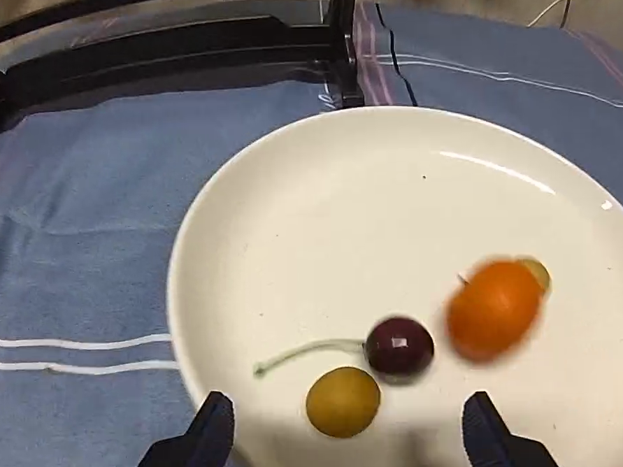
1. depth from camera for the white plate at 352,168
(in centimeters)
24.3 centimeters.
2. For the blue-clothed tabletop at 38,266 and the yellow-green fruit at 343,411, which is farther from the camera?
The blue-clothed tabletop.
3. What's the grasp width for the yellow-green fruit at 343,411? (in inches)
1.1 inches.
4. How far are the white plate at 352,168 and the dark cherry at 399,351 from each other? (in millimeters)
127 millimeters.
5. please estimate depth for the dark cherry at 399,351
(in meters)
0.161 meters.
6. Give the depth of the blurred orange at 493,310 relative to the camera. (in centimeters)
16.0 centimeters.
